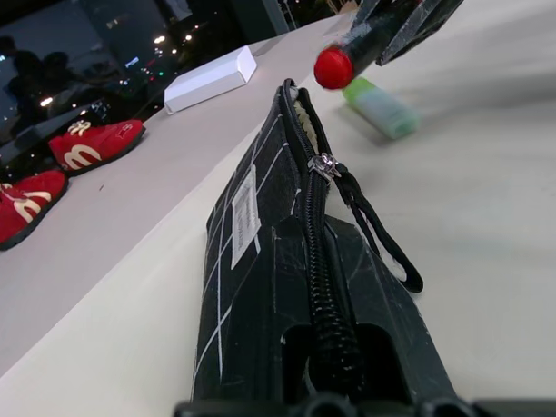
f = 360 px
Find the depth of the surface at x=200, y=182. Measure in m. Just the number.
0.372
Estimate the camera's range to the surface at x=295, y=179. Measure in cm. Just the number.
11.8
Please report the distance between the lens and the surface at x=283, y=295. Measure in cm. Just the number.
6.5
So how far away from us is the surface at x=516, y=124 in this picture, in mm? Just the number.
225
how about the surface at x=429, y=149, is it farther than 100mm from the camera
Yes.
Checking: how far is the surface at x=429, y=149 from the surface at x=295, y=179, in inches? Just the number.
6.3
